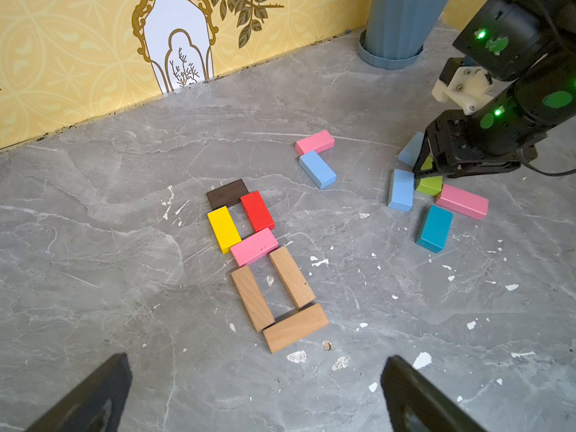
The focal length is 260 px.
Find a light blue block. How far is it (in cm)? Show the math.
Position in the image: (314, 165)
Endpoints: (304, 154), (330, 184)
Apparent span = sqrt((330 - 304)**2 + (184 - 154)**2) = 40 px
Physical span ~ 6.3 cm
Depth = focal length * physical span / apparent span = 260 * 6.3 / 40 = 41.0 cm
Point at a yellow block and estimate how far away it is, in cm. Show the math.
Position in the image: (222, 222)
Endpoints: (216, 209), (232, 246)
Apparent span = sqrt((232 - 216)**2 + (246 - 209)**2) = 40 px
Physical span ~ 5.8 cm
Depth = focal length * physical span / apparent span = 260 * 5.8 / 40 = 37.7 cm
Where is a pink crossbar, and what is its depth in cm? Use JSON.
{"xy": [454, 199], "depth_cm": 36.7}
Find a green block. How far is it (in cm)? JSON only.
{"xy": [428, 185], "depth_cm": 37.9}
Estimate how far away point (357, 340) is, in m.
0.301
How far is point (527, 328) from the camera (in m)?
0.298
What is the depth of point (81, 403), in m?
0.075
